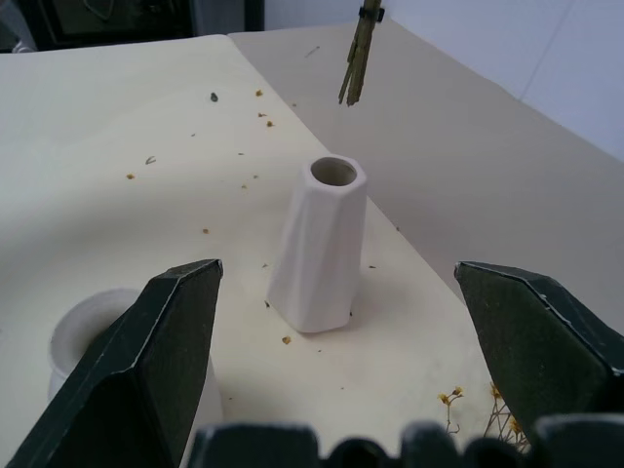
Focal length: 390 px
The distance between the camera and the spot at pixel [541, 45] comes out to 59.8 cm.
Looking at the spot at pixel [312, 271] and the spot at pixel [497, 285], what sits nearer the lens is the spot at pixel [497, 285].
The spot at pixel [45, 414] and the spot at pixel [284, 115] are 54.3 cm apart.
